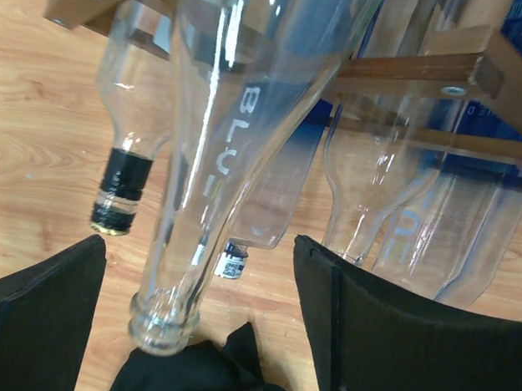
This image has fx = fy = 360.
Input: how far do the fingers have to go forward to get to the bottle at x=134, y=81
1: 224 mm
2: 106 mm
Output: 2
Input: The gripper must shift which way to line up with the bottle at x=134, y=81, left or right?
1: left
2: right
Output: 1
